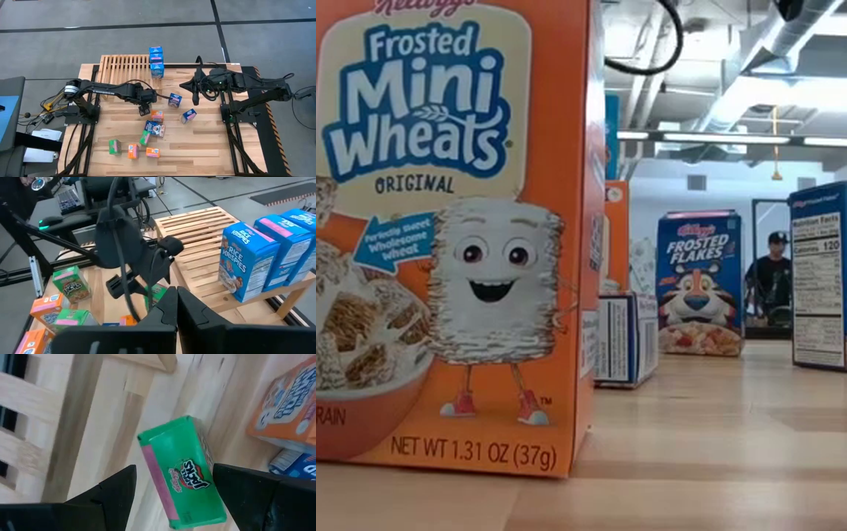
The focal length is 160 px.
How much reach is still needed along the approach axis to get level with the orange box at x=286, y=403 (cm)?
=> Measured along the approach axis, the fingertips are short of the orange box at x=286, y=403 by 3.7 cm.
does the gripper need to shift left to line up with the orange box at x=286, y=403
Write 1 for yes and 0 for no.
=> 0
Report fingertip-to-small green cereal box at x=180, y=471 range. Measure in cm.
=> Right now, the small green cereal box at x=180, y=471 is 0.6 cm from the gripper tips.
